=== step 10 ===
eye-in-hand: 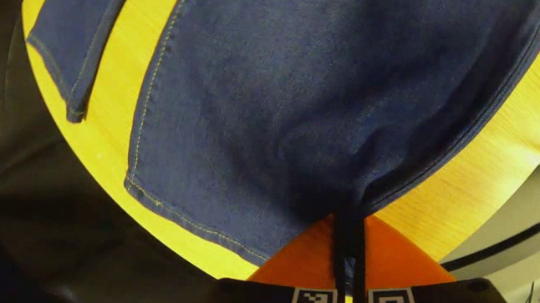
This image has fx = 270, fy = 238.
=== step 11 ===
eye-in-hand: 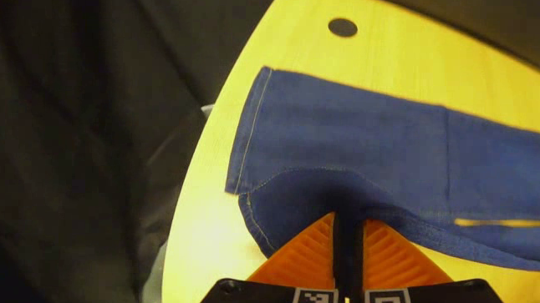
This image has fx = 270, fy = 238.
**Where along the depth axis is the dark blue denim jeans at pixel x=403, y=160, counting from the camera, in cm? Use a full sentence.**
Looking through the camera, the dark blue denim jeans at pixel x=403, y=160 are about 31.5cm away.

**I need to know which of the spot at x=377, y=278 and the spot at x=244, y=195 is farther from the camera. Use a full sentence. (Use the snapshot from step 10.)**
Of the spot at x=377, y=278 and the spot at x=244, y=195, the one farther from the camera is the spot at x=244, y=195.

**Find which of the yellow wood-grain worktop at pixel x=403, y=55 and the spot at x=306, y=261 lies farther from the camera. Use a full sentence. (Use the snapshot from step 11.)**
Depth comparison of the yellow wood-grain worktop at pixel x=403, y=55 and the spot at x=306, y=261: the farther is the yellow wood-grain worktop at pixel x=403, y=55.

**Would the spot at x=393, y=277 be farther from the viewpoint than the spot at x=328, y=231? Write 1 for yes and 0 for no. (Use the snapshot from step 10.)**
0

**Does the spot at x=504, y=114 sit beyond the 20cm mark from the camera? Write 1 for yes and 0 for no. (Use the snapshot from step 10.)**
0

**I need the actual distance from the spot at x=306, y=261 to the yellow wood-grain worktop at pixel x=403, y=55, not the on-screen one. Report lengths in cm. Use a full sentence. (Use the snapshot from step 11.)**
The vector from the spot at x=306, y=261 to the yellow wood-grain worktop at pixel x=403, y=55 has a length of 43.4cm.

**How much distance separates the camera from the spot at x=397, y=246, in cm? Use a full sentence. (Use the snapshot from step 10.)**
In camera coordinates, the spot at x=397, y=246 has a depth of 9.6cm.

